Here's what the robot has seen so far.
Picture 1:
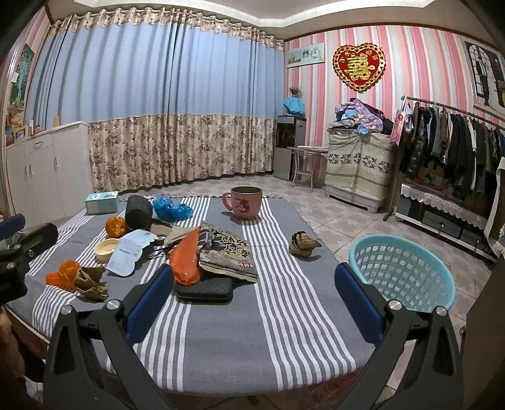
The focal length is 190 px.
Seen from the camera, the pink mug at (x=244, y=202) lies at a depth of 1.5 ft.
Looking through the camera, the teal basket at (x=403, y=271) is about 1.1 ft away.
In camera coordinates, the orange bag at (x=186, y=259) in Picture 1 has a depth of 0.9 ft.
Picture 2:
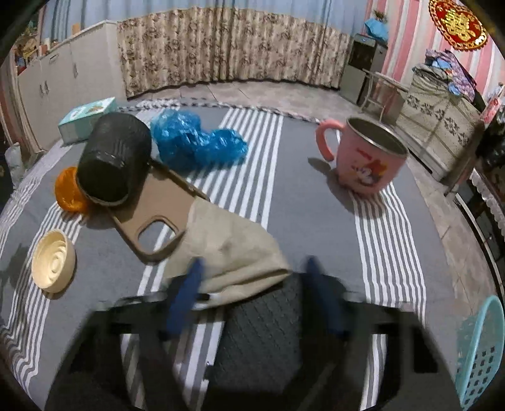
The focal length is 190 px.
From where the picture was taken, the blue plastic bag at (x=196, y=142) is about 0.6 ft away.
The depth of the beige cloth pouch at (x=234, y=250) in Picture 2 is 0.4 ft.
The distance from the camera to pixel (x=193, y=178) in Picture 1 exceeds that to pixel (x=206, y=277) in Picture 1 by 7.9 ft.
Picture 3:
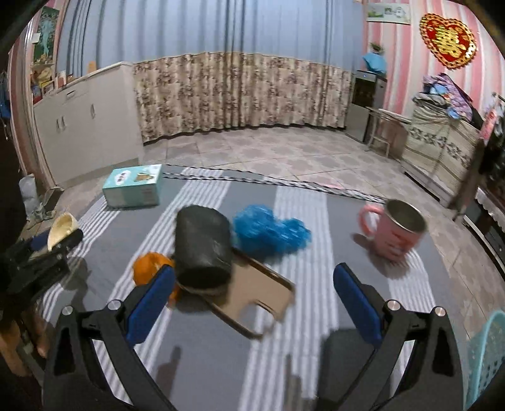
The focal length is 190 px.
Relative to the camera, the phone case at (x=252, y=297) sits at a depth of 0.6 ft.
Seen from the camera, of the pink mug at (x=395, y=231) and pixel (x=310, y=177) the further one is pixel (x=310, y=177).
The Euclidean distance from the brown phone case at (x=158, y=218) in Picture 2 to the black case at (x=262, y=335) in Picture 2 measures 0.4 ft.
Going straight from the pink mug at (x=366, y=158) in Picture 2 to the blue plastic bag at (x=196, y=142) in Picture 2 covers 0.5 ft.
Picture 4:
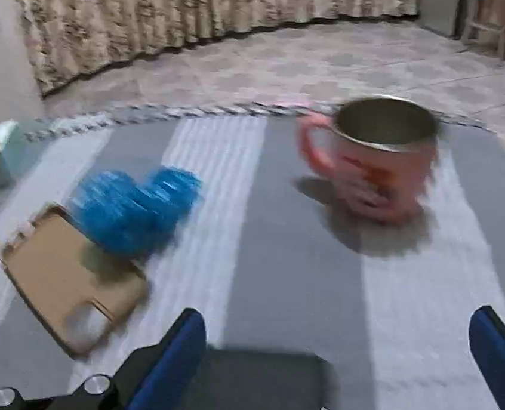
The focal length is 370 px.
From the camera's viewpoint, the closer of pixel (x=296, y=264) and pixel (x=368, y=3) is pixel (x=296, y=264).
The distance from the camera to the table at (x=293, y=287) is 0.7 ft.
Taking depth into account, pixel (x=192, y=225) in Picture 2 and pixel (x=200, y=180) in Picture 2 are 0.2 ft apart.
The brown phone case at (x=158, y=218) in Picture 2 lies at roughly 0.5 ft from the camera.
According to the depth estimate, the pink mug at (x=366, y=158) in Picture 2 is 0.5 ft from the camera.
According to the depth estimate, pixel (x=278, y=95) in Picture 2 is 5.8 ft from the camera.
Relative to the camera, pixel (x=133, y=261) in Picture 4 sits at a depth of 0.8 ft.
